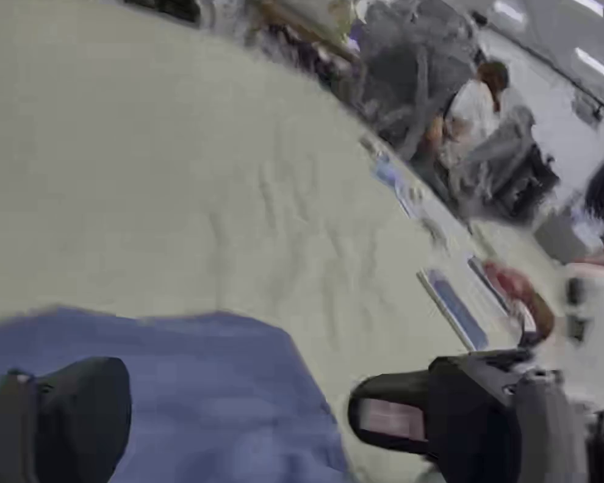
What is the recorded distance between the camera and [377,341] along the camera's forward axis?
404 millimetres

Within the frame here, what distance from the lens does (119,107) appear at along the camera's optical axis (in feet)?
1.444

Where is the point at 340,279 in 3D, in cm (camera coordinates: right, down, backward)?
(5.1, 5.1, -45.8)

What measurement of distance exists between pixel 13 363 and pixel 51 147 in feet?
0.803

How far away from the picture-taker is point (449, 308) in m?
0.583

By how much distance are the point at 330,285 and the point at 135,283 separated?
245 mm

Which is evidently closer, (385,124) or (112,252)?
(112,252)

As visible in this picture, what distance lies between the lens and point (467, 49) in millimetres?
1181

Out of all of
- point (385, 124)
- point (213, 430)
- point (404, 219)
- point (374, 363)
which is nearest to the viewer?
point (213, 430)

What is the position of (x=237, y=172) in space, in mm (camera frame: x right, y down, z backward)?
(-97, -103, -510)

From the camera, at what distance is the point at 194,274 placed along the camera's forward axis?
311 mm

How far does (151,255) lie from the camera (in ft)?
0.964

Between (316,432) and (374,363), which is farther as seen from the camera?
(374,363)

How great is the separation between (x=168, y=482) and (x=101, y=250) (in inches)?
7.41

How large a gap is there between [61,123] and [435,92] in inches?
53.24

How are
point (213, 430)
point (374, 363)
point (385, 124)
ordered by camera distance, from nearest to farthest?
point (213, 430)
point (374, 363)
point (385, 124)

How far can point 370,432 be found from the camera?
0.166 metres

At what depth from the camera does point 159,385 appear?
0.215 metres

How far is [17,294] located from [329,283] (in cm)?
33.9

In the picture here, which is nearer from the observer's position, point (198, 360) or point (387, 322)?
point (198, 360)

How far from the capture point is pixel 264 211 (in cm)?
46.9

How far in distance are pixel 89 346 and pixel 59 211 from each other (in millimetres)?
131

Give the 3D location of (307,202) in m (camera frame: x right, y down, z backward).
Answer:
(0.010, -0.064, -0.571)
